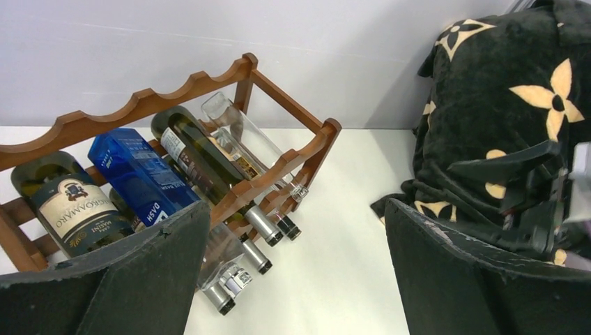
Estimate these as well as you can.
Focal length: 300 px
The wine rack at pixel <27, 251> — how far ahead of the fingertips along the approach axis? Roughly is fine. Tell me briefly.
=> 37 mm more.
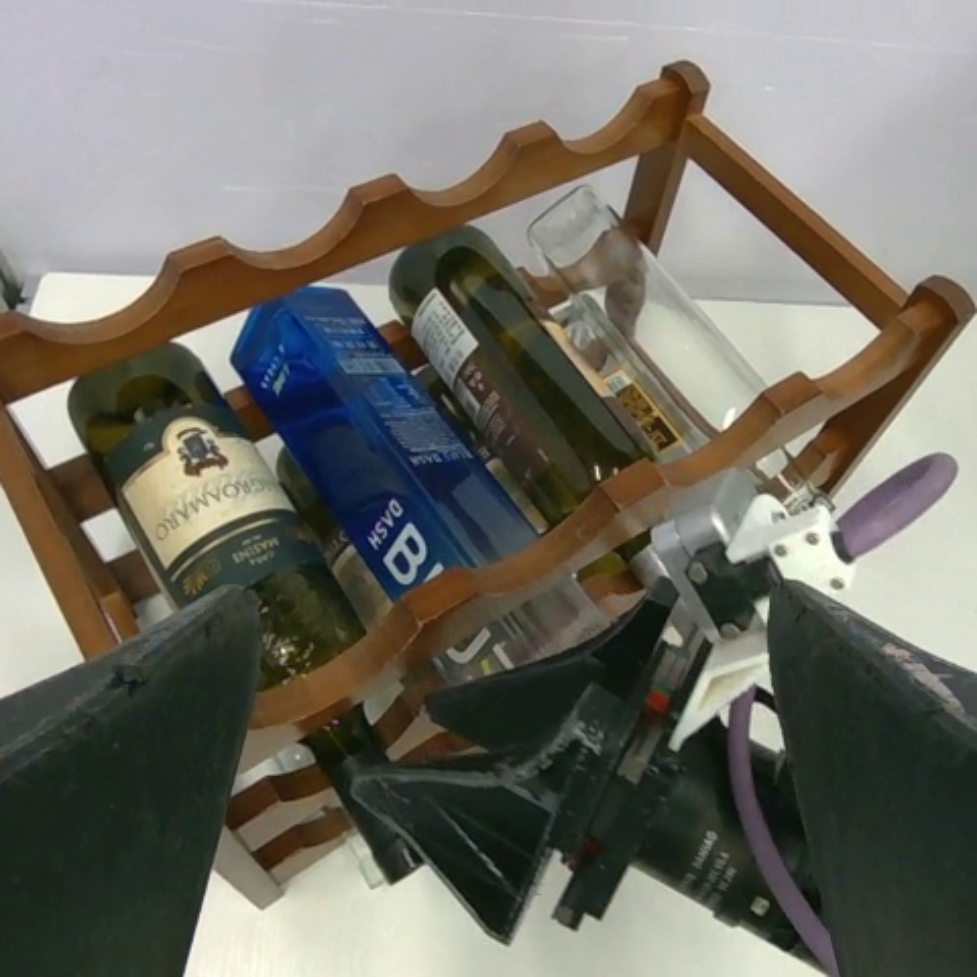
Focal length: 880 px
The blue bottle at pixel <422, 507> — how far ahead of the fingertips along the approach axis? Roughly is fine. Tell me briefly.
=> 171 mm more.
